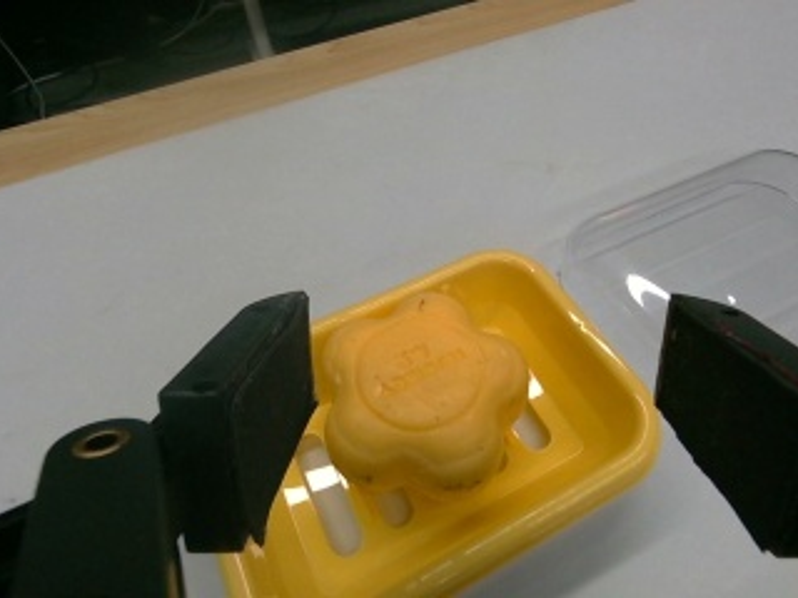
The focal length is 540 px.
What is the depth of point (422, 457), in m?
0.145
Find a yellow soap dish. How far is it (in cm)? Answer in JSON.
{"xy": [357, 541], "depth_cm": 16.8}
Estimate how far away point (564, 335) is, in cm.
18.5
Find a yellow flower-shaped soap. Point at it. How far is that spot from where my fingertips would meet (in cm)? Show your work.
Where the fingertips would meet: at (483, 330), depth ≈ 11.2 cm
Yellow flower-shaped soap: at (427, 374), depth ≈ 15.6 cm
Ahead = object depth - fingertip depth = 15.6 - 11.2 = 4.4 cm
Right of the fingertips ≈ -1.2 cm
Down from the fingertips ≈ 1.6 cm
Distance = √(ahead² + right² + down²) = √(4.4² + (-1.2)² + 1.6²) = 4.8 cm
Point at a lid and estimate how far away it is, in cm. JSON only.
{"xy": [759, 240], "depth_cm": 24.7}
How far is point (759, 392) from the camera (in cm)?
7.3
